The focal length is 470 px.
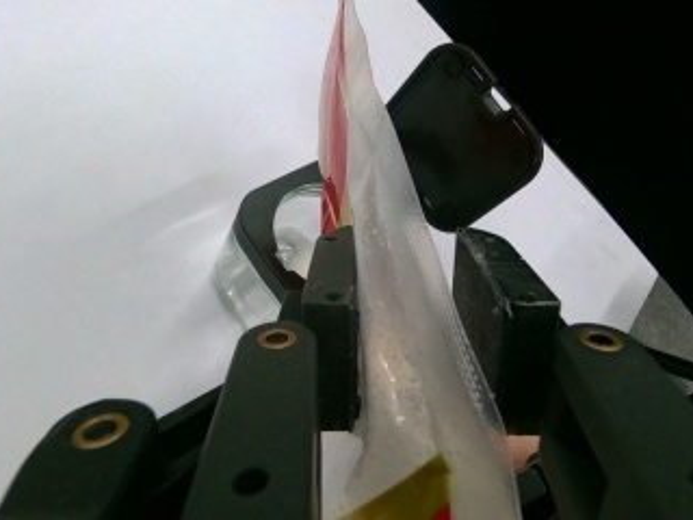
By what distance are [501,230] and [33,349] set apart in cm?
33.1

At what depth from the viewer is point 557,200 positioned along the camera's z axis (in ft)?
1.42

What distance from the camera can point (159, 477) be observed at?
0.06 m

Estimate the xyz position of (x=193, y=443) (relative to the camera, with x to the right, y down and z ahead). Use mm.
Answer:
(-23, 28, 72)

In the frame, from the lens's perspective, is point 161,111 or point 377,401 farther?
point 161,111

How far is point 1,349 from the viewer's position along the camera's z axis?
227mm

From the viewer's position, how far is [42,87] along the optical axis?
28.3cm

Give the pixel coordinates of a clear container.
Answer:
(265,254)

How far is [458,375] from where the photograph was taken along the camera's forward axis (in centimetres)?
7.9

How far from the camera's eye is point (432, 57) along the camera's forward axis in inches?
8.09

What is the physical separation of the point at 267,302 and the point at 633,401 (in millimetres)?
188

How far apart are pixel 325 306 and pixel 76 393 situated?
20.8 centimetres

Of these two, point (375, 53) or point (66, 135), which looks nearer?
point (66, 135)

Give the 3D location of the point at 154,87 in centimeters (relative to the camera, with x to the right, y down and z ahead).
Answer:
(-12.7, -11.4, 31.3)

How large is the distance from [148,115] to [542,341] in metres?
0.29

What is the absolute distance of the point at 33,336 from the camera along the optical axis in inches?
9.23

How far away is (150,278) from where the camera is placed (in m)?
0.27

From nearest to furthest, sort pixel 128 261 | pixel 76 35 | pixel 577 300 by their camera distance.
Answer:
pixel 128 261
pixel 76 35
pixel 577 300
